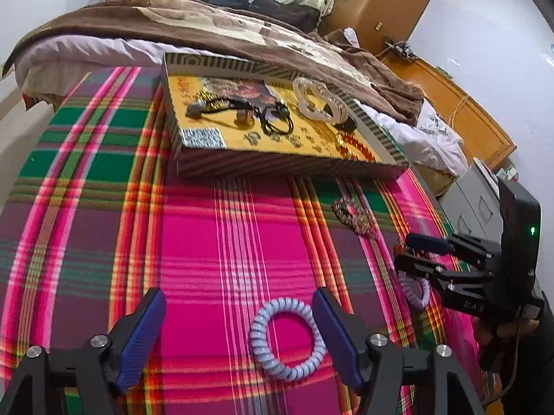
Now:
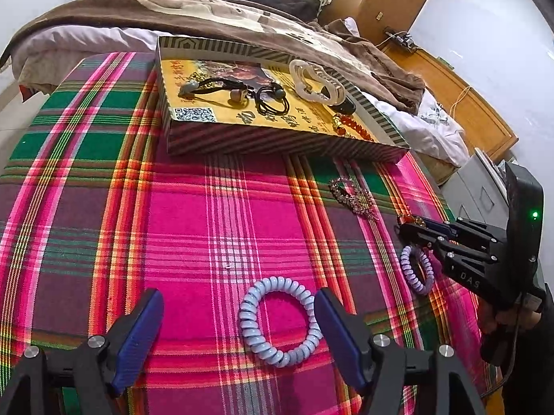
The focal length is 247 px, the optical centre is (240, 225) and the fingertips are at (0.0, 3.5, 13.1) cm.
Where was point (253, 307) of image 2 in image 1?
[263, 327]
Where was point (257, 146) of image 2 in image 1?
[264, 169]
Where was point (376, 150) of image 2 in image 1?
[377, 169]
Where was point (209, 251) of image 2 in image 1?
[220, 274]
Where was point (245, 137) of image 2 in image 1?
[253, 161]
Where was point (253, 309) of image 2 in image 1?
[263, 328]
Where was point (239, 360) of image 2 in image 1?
[250, 375]
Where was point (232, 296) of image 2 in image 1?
[243, 317]
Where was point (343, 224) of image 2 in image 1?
[346, 244]
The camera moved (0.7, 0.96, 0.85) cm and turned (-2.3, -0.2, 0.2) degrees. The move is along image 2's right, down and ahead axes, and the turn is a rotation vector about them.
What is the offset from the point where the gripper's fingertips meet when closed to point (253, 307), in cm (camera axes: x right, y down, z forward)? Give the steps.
In image 1: (263, 327)
Lens distortion: small
Corrected for the turn = (263, 327) rotated by (2.3, 0.2, -0.2) degrees = (264, 316)
Parallax in x = 264 − 253 = 11 px
Pixels from centre = 264 − 240 = 24 px
Depth = (focal length × move right − pixels from centre × move ahead) ÷ parallax = (247 × 0.7 − 24 × 0.85) ÷ 11 = (172.9 − 20.4) ÷ 11 = 152.5 ÷ 11 = 13.9 cm
Right of the camera ≈ 0.8 cm
Down from the camera ≈ 4.9 cm
Offset = (right, down, depth) − fingertips = (0.8, 4.9, 13.9) − (0.0, 3.5, 13.1) = (0.8, 1.4, 0.8) cm
Between the fingers? maybe
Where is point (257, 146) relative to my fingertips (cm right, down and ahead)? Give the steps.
In image 1: (264, 169)
Lens distortion: too large to triangulate
Depth by eye ≈ 20.3 cm
Right of the camera ≈ 1.4 cm
Down from the camera ≈ -6.7 cm
Offset = (right, down, depth) − fingertips = (1.4, -6.7, 20.3) − (0.0, 3.5, 13.1) = (1.4, -10.2, 7.2) cm
Between the fingers? no
